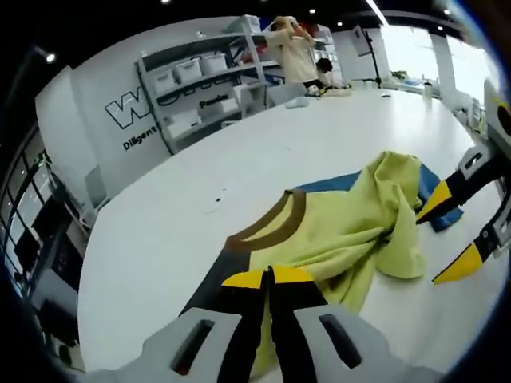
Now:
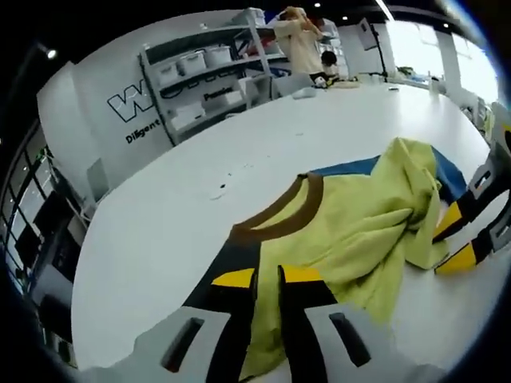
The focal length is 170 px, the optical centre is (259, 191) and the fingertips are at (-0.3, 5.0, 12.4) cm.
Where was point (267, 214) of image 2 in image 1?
[256, 227]
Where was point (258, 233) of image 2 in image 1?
[248, 244]
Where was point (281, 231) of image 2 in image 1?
[267, 243]
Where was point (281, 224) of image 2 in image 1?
[268, 237]
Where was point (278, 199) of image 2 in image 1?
[266, 214]
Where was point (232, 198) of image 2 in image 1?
[226, 211]
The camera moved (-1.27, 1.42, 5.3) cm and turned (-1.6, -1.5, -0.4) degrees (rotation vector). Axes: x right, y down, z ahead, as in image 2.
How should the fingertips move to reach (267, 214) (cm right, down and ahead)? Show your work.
Same point in image 1: (256, 227)
Lens distortion: small
With the camera's turn undone = (256, 227) rotated by (1.6, 1.5, 0.4) degrees = (260, 222)
Disparity in y = 222 - 214 = 8 px, too small to triangulate
Depth by eye ≈ 20.8 cm
Right of the camera = (x - centre x) · depth / focal length = (267 - 259) · 20.8 / 170 = 1.0 cm
Down from the camera = (y - centre y) · depth / focal length = (214 - 191) · 20.8 / 170 = 2.8 cm
From the fingertips = (right, down, depth) - fingertips = (1.0, 2.8, 20.8) - (-0.3, 5.0, 12.4) = (1.3, -2.2, 8.4) cm
Would the fingertips close on that exact spot? no
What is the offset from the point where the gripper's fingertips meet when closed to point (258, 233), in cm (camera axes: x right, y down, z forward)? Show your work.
Same point in image 1: (248, 244)
Lens distortion: small
With the camera's turn undone = (248, 244) rotated by (1.6, 1.5, 0.4) degrees = (252, 239)
Disparity in x = 252 - 258 = -6 px, too small to triangulate
Depth by eye ≈ 18.1 cm
Right of the camera = (x - centre x) · depth / focal length = (258 - 259) · 18.1 / 170 = -0.1 cm
Down from the camera = (y - centre y) · depth / focal length = (233 - 191) · 18.1 / 170 = 4.5 cm
From the fingertips = (right, down, depth) - fingertips = (-0.1, 4.5, 18.1) - (-0.3, 5.0, 12.4) = (0.2, -0.5, 5.7) cm
Would the fingertips close on that exact spot? no
